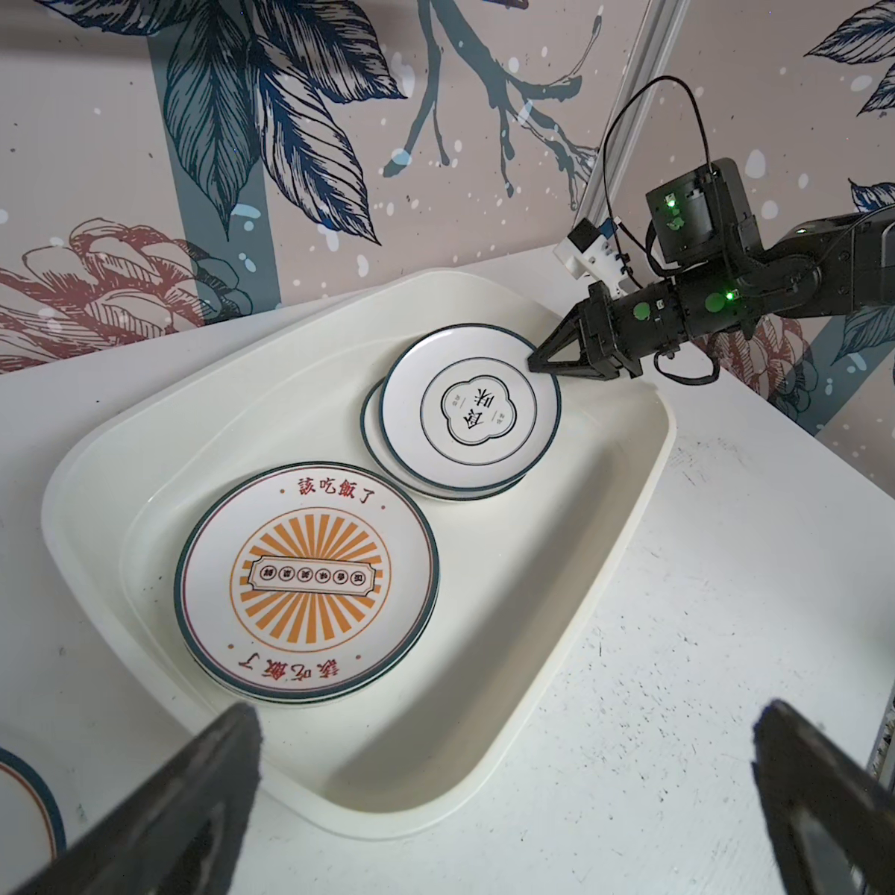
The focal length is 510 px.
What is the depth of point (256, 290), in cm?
58.1
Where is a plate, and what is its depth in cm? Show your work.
Position in the image: (307, 576)
Endpoints: (269, 470), (344, 694)
Apparent size = √((344 − 269)² + (694 − 470)²) = 236 px
Physical size ≈ 17.9 cm
Depth = focal length × physical size / apparent size = 510 × 17.9 / 236 = 38.7 cm
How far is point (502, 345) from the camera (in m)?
0.586
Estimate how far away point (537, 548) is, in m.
0.470
